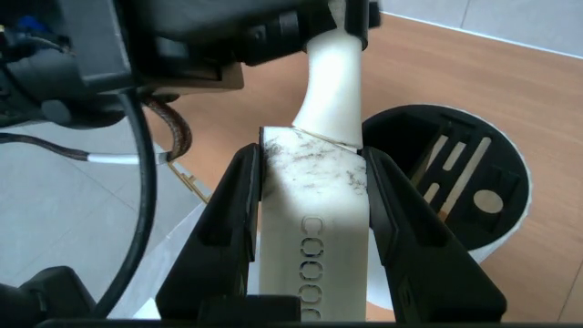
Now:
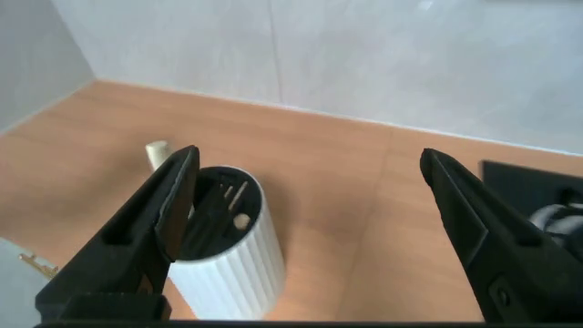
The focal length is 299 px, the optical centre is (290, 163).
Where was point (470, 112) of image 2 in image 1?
out of view
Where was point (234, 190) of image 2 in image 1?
[468, 151]
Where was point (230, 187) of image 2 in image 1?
[461, 144]
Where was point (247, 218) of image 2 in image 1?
[499, 200]
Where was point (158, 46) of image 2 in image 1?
out of view
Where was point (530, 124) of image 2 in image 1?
out of view
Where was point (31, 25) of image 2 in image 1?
out of view
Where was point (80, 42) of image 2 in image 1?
out of view
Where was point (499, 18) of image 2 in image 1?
out of view
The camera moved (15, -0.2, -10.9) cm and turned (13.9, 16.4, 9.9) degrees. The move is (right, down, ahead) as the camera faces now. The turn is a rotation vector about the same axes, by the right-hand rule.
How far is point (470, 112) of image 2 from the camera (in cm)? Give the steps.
Same point in image 1: out of view, so can't triangulate
Estimated depth ~ 63.8 cm
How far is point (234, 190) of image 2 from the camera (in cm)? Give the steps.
Same point in image 1: (468, 151)
Lens distortion: small
Corrected for the turn = (468, 151) rotated by (-13.9, -16.4, -9.9) degrees = (369, 201)
Disparity in x = 369 - 234 = 135 px
Pixels from centre = 369 - 290 = 79 px
Depth = (focal length * move right - pixels from centre * move ahead) / disparity = (299 * 15 - 79 * (-10.9)) / 135 = (4485 - (-861.1)) / 135 = 5346.1 / 135 = 39.6 cm
